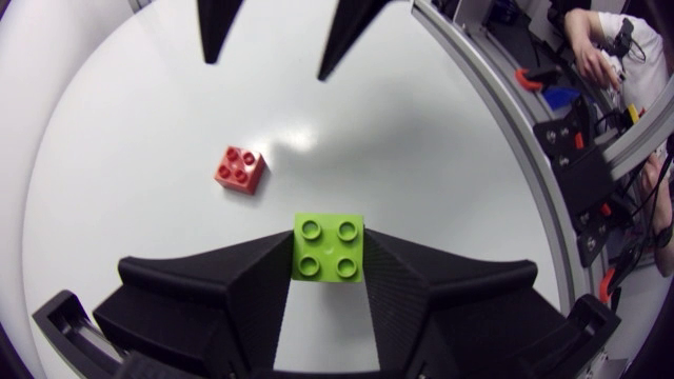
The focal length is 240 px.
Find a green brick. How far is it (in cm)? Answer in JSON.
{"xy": [329, 245], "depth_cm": 10.8}
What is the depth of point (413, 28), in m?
0.297
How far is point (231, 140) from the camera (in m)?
0.213
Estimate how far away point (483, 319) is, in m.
0.031
